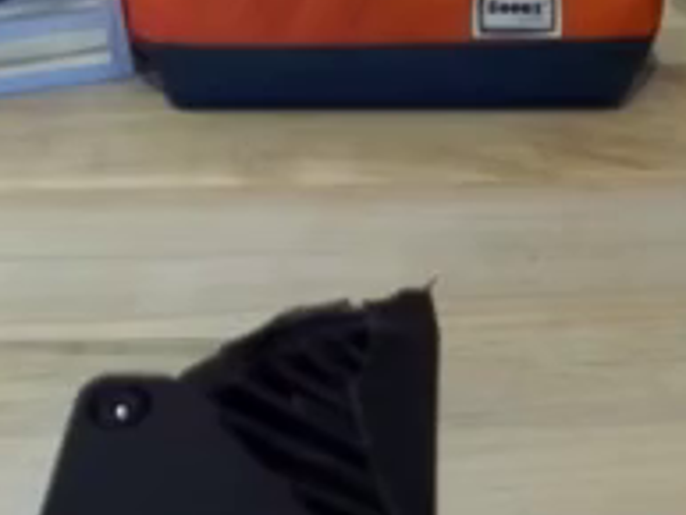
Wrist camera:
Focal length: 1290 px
Distance of pixel (638, 47) from the lens? Approximately 21.4 inches
Estimate the true distance between pixel (638, 47) and pixel (655, 165). Approximately 2.3 inches
Ranking pixel (8, 97) and pixel (588, 381) by distance from the camera, which comes out farther? Pixel (8, 97)
Estimate the camera's range to pixel (339, 58). Approximately 21.8 inches
Tell me how far into the scene pixel (296, 236) sits, measured from the camera. Approximately 19.5 inches
What's the distance to pixel (655, 165) from the camera position? Approximately 20.4 inches
In this picture, how far from the camera is pixel (545, 129)? Approximately 21.4 inches
